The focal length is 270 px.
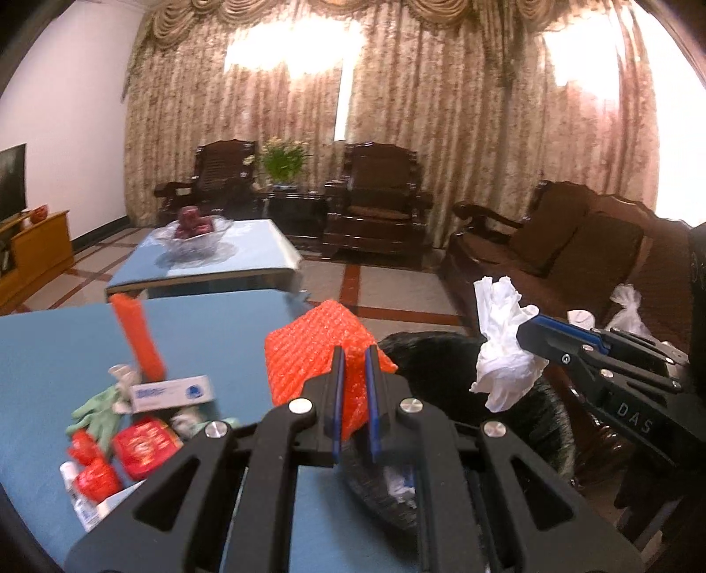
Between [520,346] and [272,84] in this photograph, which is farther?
[272,84]

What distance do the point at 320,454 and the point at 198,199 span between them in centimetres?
277.8

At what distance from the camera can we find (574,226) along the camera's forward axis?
3.895 ft

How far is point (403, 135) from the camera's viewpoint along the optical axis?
2324 mm

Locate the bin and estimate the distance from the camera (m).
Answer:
(441, 366), 0.424 m

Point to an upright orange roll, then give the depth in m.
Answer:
[136, 339], 0.270 m

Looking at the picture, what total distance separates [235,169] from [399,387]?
2.815 metres

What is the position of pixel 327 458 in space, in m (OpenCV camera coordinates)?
(-0.008, 0.048, 0.066)

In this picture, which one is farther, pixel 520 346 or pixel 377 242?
pixel 377 242

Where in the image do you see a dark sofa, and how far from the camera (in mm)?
[573,255], 1123 mm

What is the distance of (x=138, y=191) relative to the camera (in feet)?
8.479

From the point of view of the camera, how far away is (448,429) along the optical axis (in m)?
0.067

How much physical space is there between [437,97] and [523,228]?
1.606 metres

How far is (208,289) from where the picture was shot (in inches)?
24.68

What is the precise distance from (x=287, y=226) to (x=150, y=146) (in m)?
2.377

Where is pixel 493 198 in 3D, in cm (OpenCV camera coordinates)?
(147.9, -96.8, 251.0)

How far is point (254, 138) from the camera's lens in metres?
2.348

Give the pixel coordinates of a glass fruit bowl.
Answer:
(193, 235)

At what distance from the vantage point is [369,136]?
2.345 meters

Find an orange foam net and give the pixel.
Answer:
[316,352]

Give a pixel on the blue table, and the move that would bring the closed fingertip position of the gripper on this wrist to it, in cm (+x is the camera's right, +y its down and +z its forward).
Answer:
(212, 339), offset (-24.0, 5.0, 27.6)

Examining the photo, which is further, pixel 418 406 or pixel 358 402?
pixel 358 402

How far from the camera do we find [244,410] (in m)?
0.297
